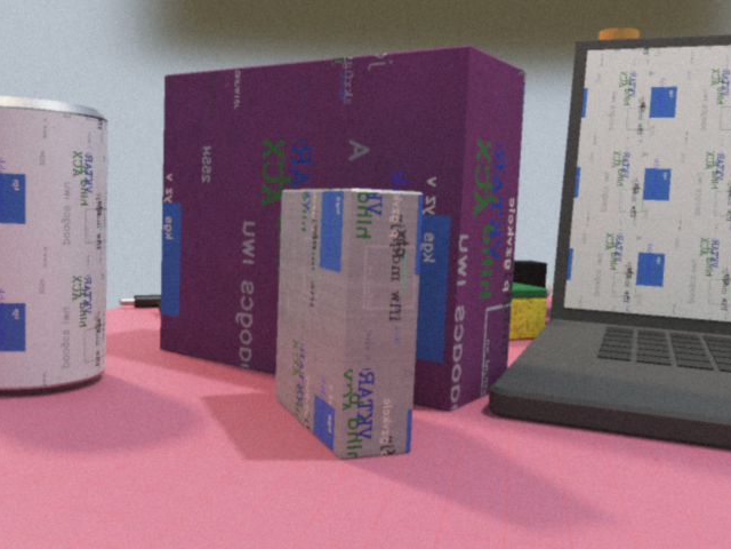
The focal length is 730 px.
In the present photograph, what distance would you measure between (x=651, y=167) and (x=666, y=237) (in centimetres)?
5.0

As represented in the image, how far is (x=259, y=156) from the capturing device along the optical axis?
35.8 centimetres

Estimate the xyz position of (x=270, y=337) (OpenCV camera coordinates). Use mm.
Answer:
(-47, 31, 361)

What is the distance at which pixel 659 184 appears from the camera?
504 mm

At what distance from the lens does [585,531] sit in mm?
198

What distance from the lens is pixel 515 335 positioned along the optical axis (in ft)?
1.593

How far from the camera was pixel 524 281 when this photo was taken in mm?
645

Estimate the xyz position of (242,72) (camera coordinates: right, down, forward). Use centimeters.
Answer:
(-6.1, -10.0, 36.1)

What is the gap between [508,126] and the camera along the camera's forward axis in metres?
0.333

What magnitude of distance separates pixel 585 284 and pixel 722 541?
0.325m

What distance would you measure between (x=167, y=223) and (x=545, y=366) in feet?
0.697

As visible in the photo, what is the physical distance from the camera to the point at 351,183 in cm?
32.9

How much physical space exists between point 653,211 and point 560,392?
0.823ft

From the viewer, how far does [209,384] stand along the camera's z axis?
335 mm

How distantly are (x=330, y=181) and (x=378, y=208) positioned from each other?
10.0 centimetres

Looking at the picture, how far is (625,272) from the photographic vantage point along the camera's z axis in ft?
1.645

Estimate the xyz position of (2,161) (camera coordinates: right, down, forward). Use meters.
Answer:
(-0.144, -0.045, 0.288)
